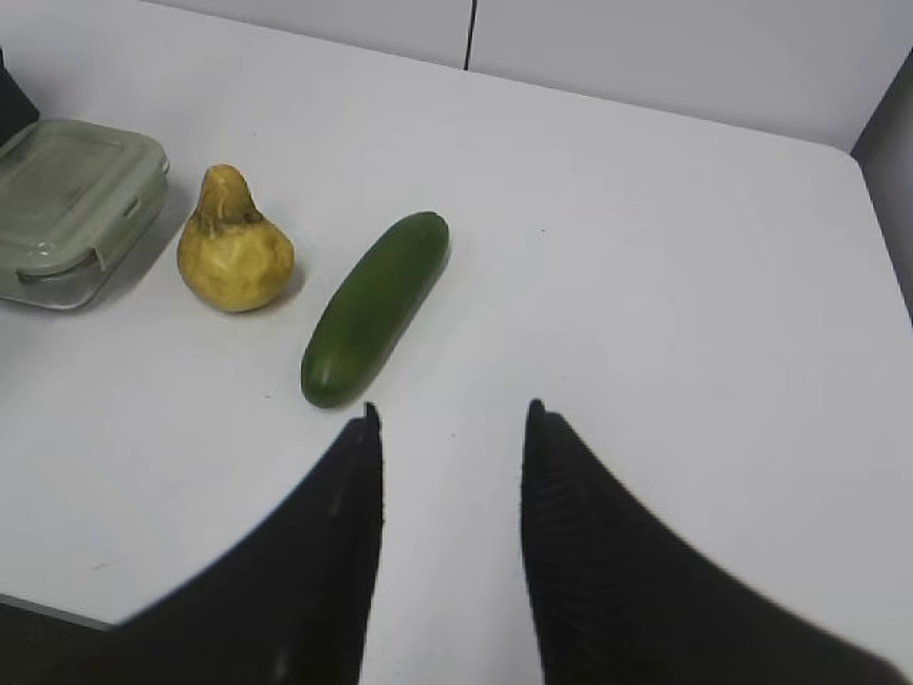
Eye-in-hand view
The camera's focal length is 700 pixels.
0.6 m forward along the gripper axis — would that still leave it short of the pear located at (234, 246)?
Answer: no
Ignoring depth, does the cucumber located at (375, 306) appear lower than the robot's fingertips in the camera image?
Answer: no
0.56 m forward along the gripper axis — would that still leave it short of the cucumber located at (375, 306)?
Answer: no
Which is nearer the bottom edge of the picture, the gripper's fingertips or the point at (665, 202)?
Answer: the gripper's fingertips
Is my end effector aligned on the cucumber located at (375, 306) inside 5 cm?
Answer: no
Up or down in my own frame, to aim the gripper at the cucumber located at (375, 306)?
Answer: down
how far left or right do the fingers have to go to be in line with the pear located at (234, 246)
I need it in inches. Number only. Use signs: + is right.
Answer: -5
